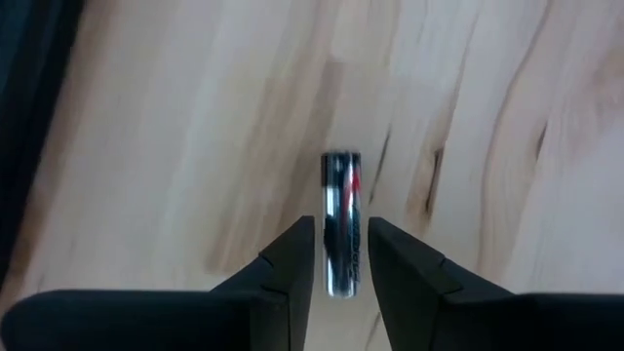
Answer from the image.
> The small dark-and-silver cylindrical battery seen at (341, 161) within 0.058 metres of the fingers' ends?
Yes.
